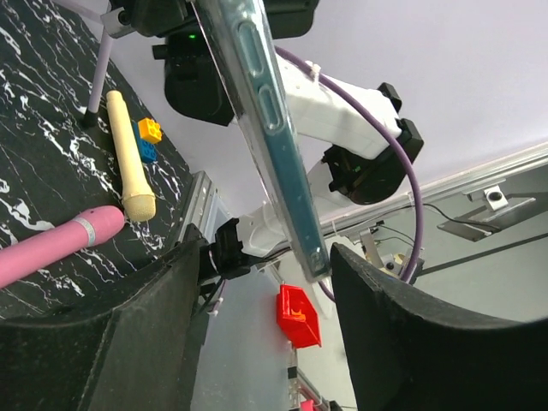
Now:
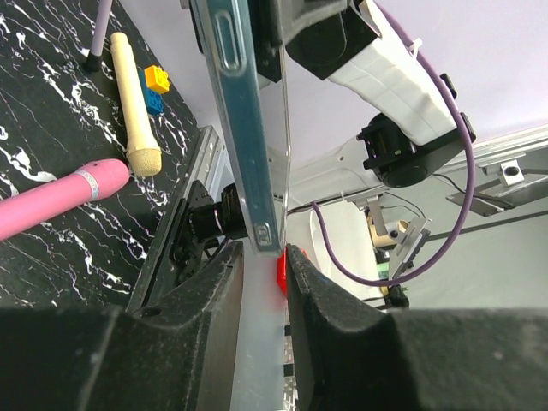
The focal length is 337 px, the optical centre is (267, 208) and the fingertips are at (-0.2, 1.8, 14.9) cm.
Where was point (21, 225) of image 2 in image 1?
[20, 272]
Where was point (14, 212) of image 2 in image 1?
[14, 260]
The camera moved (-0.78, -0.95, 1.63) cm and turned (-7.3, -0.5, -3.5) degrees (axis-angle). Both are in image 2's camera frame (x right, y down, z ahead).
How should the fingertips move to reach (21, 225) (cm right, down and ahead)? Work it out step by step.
Match in image 1: (20, 272)
Lens distortion: small, but the point shifts too little to triangulate reliably
Estimated depth ≈ 30.2 cm
Right of the camera ≈ -22.4 cm
Down from the camera ≈ 1.6 cm
Offset = (right, down, depth) - fingertips = (-22.4, 1.6, 30.2) - (-0.2, 1.8, 14.9) = (-22.2, -0.2, 15.3) cm
If I closed now, would that point be between the fingertips? no
